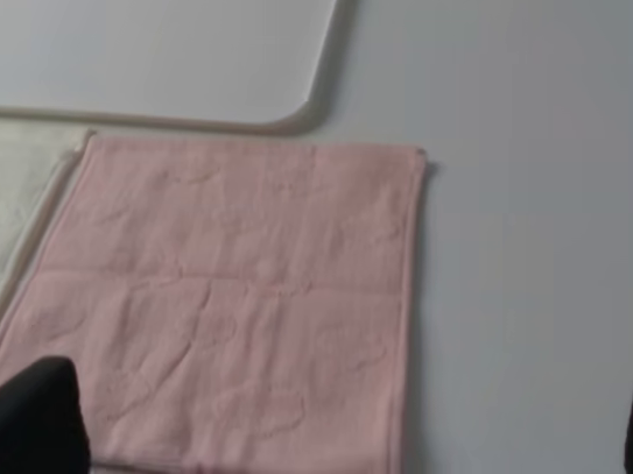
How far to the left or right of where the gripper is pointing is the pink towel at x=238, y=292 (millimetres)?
Around 50 millimetres to the left.
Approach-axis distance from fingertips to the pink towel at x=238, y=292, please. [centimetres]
Still 26.3 centimetres.
